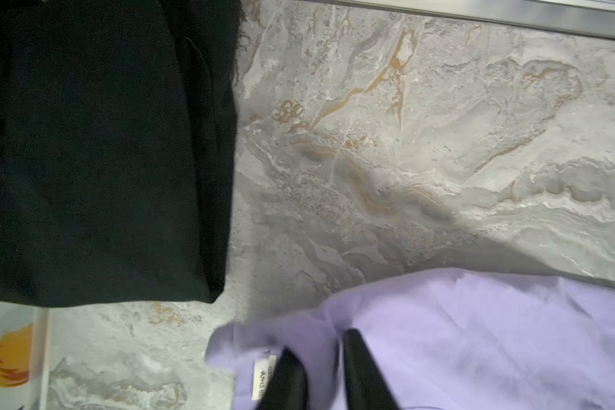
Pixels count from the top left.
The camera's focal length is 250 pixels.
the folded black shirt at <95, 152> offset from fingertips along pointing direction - 9.7 centimeters
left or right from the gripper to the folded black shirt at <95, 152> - left
